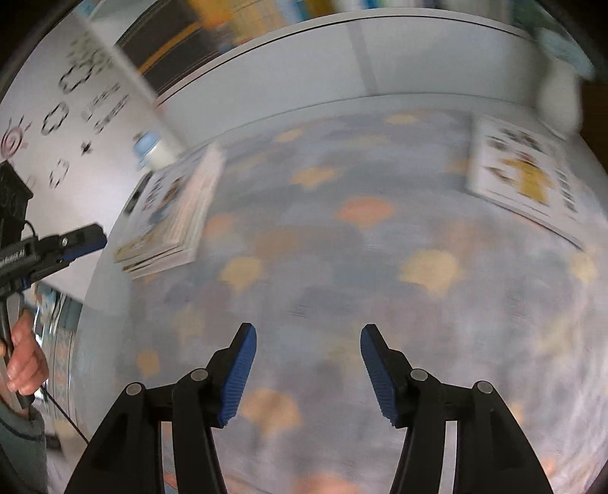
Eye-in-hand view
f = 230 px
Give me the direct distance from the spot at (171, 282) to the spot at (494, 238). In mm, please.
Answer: 369 millimeters
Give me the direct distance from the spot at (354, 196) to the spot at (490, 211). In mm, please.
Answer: 141 millimeters
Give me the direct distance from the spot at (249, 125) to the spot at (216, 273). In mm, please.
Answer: 373 millimeters
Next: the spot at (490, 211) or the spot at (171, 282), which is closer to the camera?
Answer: the spot at (490, 211)
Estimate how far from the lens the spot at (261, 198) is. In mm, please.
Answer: 282 millimeters
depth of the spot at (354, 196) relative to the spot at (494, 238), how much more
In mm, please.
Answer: 75 millimeters
